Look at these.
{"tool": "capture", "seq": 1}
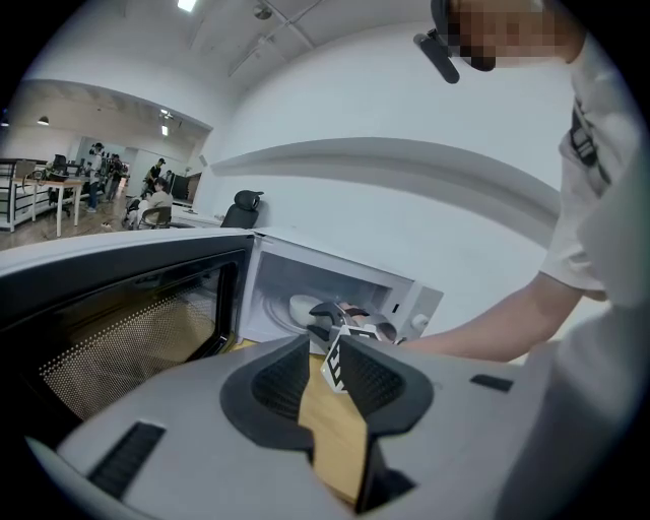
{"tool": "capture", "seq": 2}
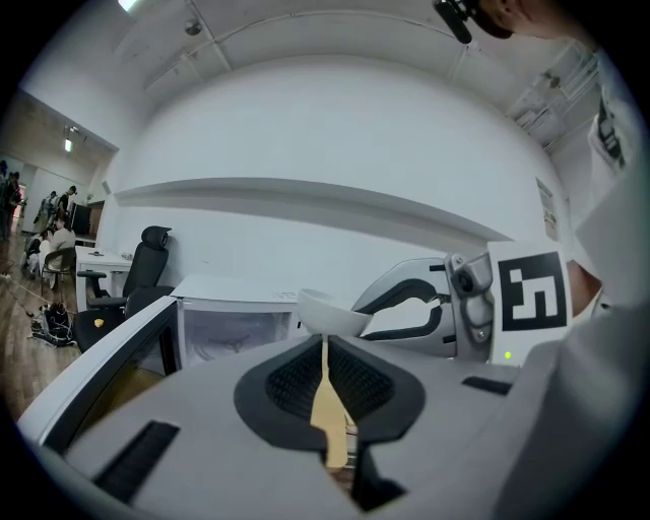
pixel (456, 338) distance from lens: 10.0 centimetres
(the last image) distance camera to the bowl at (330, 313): 15.1 centimetres
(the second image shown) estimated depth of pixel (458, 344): 9.7 centimetres
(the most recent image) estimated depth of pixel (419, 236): 78.5 centimetres
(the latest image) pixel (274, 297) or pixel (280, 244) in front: Pixel (274, 297)
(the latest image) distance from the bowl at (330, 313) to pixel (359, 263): 67.6 centimetres
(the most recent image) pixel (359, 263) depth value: 80.3 centimetres
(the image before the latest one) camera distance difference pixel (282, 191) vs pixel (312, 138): 33.7 centimetres
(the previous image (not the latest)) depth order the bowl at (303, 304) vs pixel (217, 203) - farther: Pixel (217, 203)
